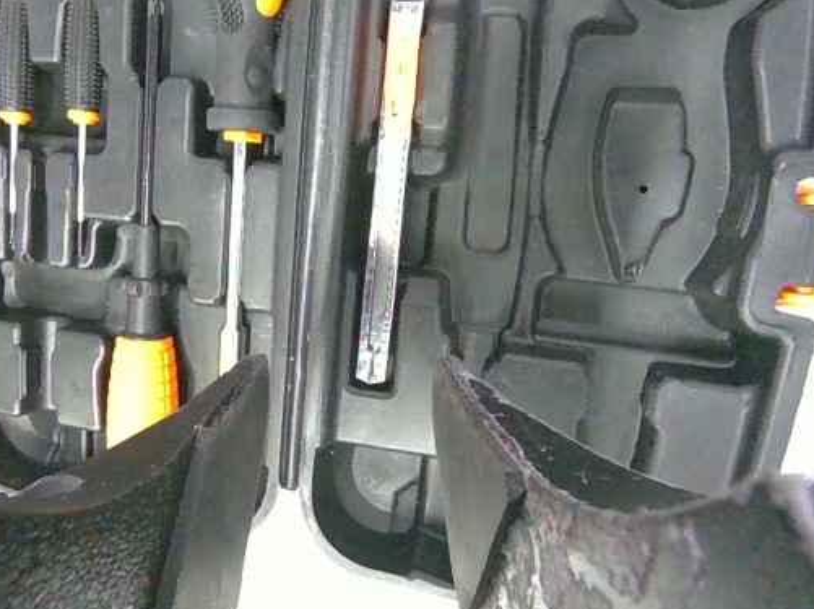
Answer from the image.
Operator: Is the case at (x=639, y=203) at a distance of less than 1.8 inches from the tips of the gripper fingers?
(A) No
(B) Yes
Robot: (A) No
